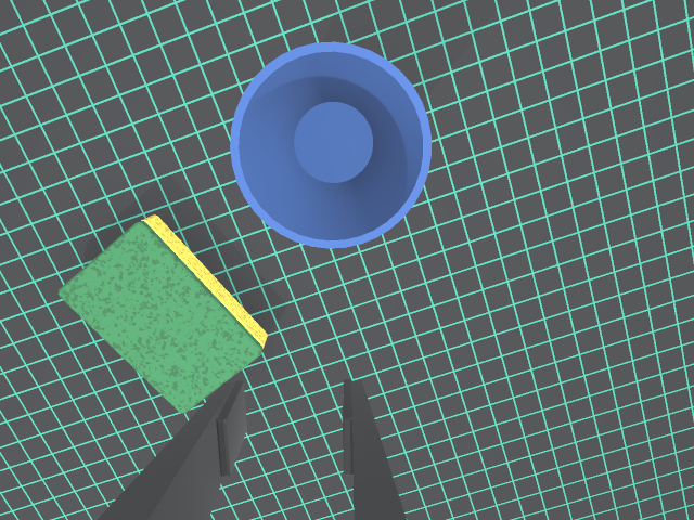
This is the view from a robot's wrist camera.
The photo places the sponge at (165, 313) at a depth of 26 cm.
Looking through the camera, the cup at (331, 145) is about 26 cm away.
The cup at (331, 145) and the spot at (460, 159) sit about 7 cm from each other.
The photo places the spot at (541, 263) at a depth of 29 cm.
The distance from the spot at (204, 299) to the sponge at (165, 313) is 2 cm.
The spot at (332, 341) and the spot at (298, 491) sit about 11 cm from each other.
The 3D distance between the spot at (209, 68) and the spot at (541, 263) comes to 22 cm.
